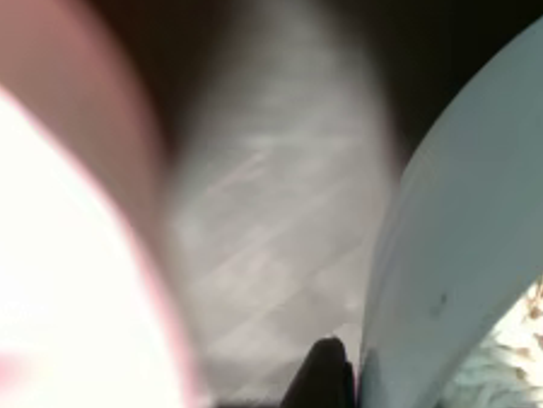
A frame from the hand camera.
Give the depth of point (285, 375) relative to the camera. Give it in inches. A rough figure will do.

6 in

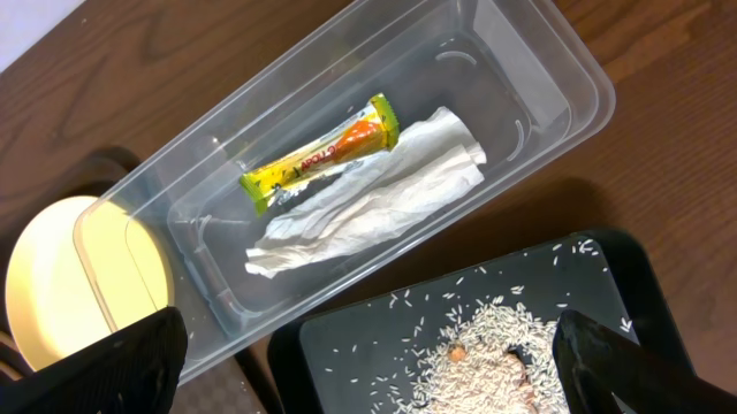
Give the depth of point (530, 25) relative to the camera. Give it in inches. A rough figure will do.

8 in

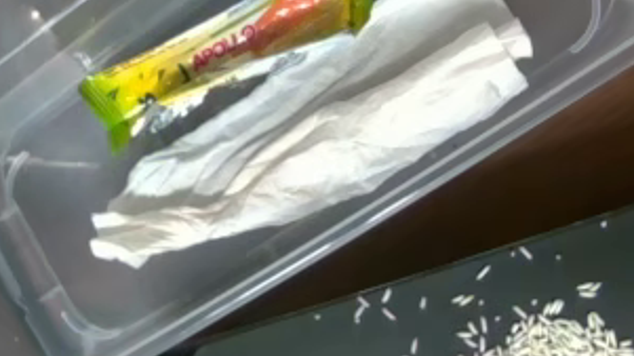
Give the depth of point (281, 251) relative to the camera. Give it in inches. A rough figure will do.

12 in

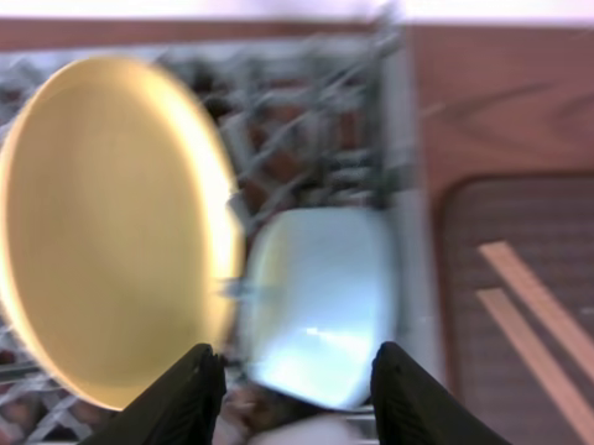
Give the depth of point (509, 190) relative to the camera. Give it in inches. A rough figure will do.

13 in

